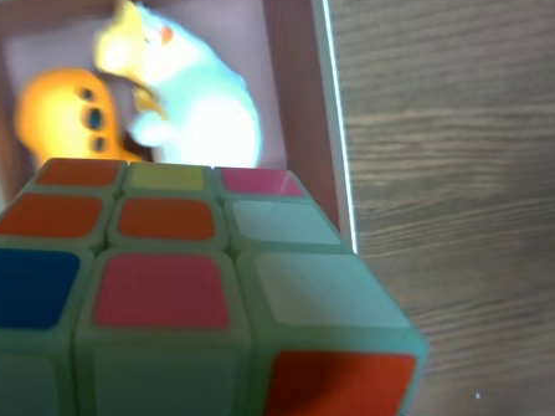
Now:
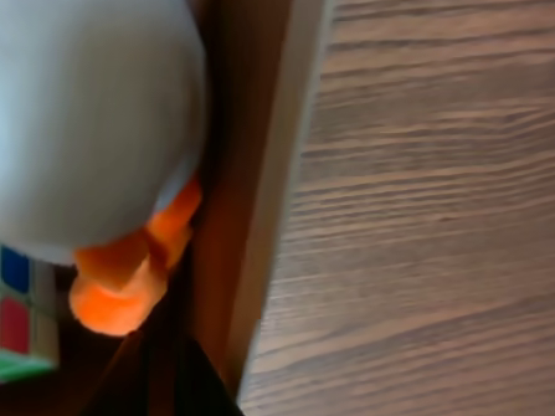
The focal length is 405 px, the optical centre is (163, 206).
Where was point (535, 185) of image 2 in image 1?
[390, 243]
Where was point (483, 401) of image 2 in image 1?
hidden
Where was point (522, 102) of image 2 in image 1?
[376, 202]
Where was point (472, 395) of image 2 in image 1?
hidden
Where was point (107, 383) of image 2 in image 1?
on the gripper
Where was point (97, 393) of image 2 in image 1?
on the gripper
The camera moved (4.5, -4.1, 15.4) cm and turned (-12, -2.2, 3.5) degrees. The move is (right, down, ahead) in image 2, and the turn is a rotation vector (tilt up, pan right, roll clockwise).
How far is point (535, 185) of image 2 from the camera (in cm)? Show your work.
Match in image 1: (390, 243)
Lens distortion: too large to triangulate
Depth by eye ≈ 16.4 cm
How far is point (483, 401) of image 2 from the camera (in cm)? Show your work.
Match in image 1: hidden, so can't triangulate
Depth by eye ≈ 21.3 cm
